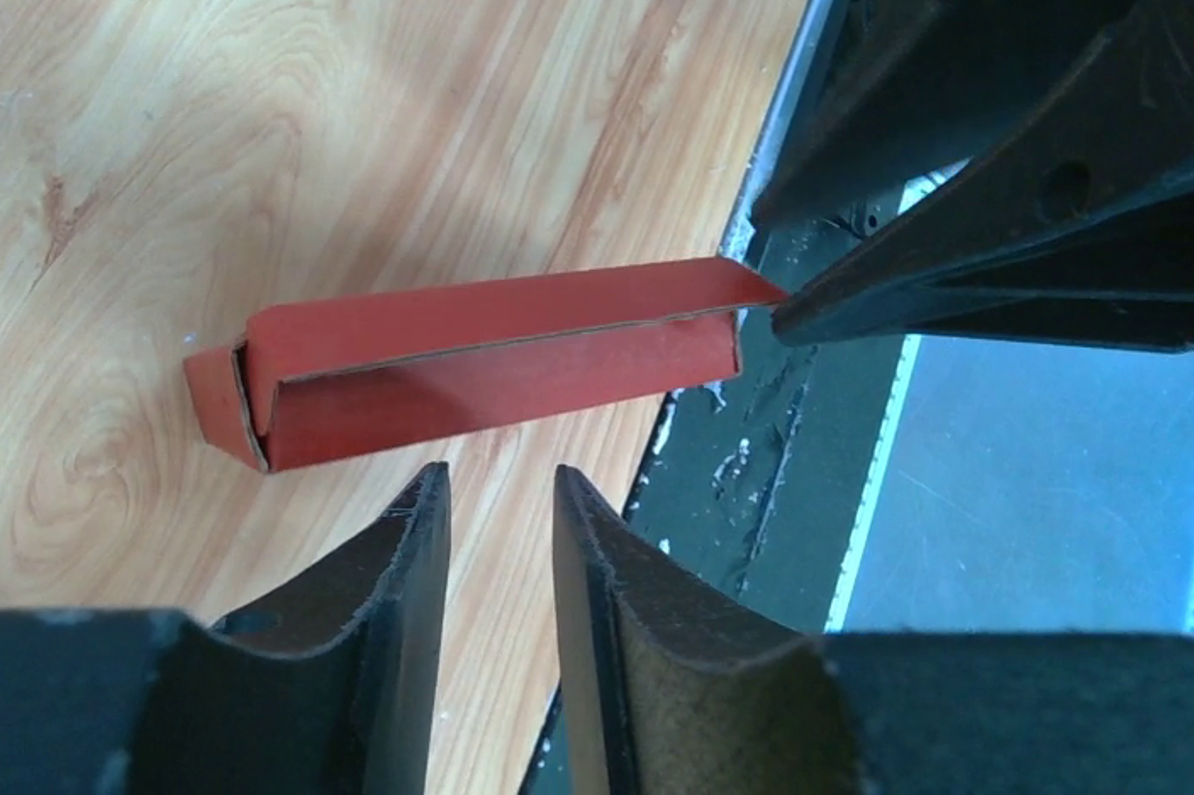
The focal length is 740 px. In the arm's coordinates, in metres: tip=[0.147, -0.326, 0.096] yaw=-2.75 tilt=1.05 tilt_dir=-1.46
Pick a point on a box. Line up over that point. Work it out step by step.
Box: pixel (487, 363)
Where the gripper would land: (374, 474)
Error right in the image ≈ -0.002 m
Error up in the image ≈ 0.025 m
Image right, in the arm's axes = (cos(yaw), sin(yaw)) = (cos(-2.75), sin(-2.75)) = (-0.924, -0.382)
Image up, in the arm's axes = (-sin(yaw), cos(yaw)) = (0.382, -0.924)
Move = error right · image right + error up · image up = -0.002 · (-0.924, -0.382) + 0.025 · (0.382, -0.924) = (0.011, -0.022) m
Goal = tip + move = (0.147, -0.326) + (0.011, -0.022) = (0.158, -0.348) m
Distance to move = √(0.011² + (-0.022)²) = 0.025 m
Lined up before the move (within 0.02 m)? 0.025 ≥ 0.02, so no
